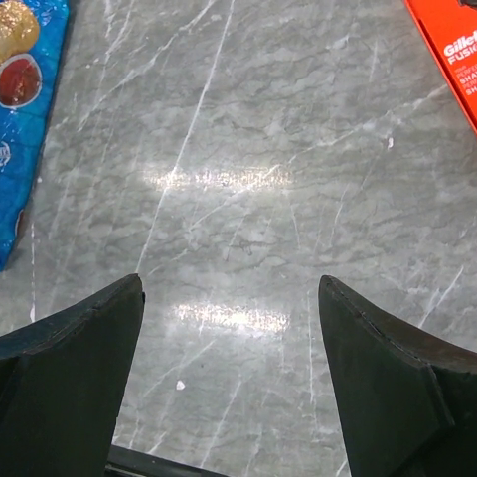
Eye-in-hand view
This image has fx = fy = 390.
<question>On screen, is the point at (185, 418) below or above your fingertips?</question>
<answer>below</answer>
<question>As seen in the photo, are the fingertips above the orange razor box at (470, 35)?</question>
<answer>no</answer>
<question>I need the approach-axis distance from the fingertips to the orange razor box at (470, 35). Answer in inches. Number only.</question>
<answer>7.0</answer>
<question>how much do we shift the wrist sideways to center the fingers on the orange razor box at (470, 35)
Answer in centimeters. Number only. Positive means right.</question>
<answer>14.9</answer>
